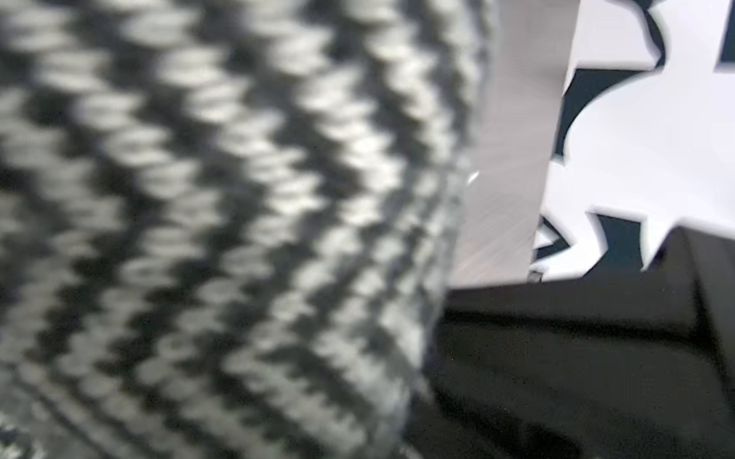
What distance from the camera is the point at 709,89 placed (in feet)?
2.02

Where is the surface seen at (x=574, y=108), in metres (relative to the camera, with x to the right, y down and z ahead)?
(0.241, -0.140, 0.667)

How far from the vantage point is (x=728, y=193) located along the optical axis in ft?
2.06

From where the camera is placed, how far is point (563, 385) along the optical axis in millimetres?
102

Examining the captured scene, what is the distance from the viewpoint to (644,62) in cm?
63.2

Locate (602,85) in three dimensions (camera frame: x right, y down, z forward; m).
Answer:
(0.266, -0.161, 0.651)

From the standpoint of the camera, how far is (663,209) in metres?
0.66

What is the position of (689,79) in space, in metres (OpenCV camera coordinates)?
(0.336, -0.154, 0.620)

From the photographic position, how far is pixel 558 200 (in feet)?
2.29

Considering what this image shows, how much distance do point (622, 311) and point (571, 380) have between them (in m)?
0.02

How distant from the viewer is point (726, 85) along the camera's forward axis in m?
0.61

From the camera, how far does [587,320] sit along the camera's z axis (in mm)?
108

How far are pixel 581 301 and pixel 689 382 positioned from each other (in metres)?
0.02

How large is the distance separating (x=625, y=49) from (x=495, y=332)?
0.62 metres

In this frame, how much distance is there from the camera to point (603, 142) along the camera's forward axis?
26.07 inches
